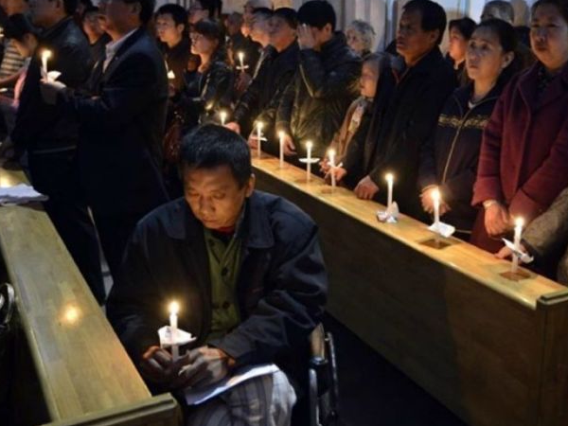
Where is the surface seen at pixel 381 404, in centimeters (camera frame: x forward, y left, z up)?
(311, -43, -84)

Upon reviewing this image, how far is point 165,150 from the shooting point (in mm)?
4919

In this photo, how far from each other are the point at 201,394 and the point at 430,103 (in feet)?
6.69

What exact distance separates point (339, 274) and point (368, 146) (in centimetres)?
71

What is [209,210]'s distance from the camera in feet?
6.64

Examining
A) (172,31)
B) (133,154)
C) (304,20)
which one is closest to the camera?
(133,154)

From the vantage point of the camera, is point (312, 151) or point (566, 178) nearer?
point (566, 178)

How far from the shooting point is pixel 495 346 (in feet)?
8.16

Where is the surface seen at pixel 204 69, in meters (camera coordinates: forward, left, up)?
(5.79, 0.66, 1.18)

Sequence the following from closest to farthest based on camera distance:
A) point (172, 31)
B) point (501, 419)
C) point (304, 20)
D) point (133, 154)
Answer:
point (501, 419) < point (133, 154) < point (304, 20) < point (172, 31)

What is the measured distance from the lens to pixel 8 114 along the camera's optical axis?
4517 millimetres

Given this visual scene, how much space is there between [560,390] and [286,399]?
0.99 metres

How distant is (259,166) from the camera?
4.30 m

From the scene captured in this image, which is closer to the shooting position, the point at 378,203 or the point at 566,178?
the point at 566,178

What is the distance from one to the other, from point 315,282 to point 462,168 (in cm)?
143

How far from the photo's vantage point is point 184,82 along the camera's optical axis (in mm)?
5945

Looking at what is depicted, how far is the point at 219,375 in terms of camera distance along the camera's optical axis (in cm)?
188

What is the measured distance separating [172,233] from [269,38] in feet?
11.5

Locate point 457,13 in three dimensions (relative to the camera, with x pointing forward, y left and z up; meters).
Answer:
(7.20, -1.79, 2.05)

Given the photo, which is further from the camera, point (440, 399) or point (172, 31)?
point (172, 31)

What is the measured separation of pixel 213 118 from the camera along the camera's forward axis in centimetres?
552

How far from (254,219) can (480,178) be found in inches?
52.5

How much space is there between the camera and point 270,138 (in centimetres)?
492
